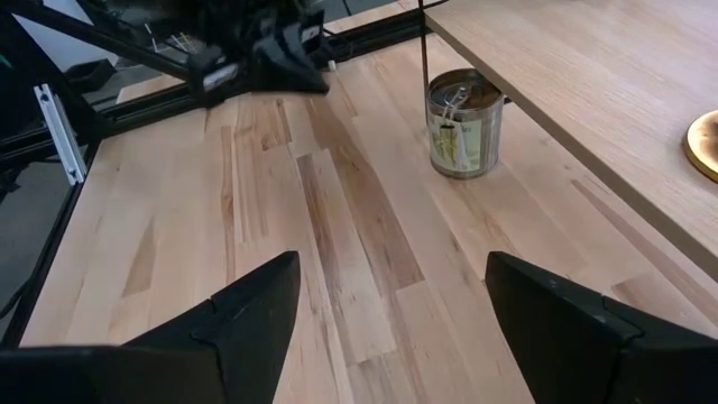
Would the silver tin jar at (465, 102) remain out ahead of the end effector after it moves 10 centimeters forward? yes
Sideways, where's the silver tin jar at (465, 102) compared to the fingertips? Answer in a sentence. Laterally, the silver tin jar at (465, 102) lies away from the gripper tips by 8.5 centimeters right.
